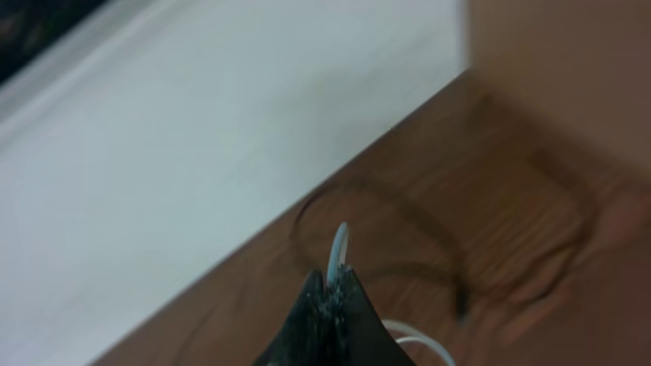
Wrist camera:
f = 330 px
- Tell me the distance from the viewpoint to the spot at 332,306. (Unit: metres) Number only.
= 0.077
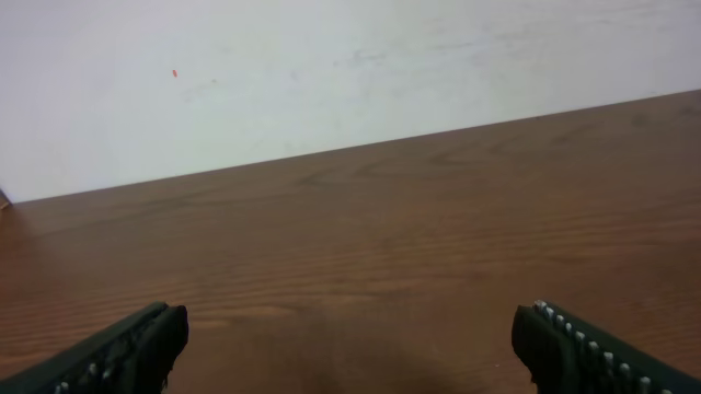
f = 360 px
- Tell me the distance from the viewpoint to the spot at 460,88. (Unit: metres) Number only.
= 0.597
